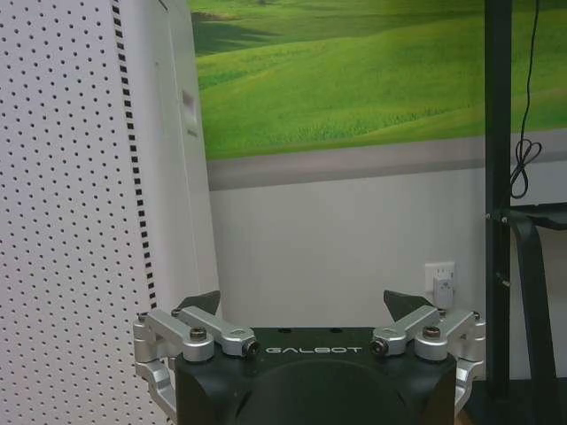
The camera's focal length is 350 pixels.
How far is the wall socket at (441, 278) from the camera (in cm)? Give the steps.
Physical size ≈ 7.7 cm
Edges: (425, 278), (454, 278)
Apparent size = 454 - 425 = 29 px
Distance from the camera = focal length * physical size / apparent size = 350 * 7.7 / 29 = 92.9 cm
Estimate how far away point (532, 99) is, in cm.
91.3
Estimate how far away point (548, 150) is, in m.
0.93
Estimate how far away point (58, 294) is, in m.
0.46
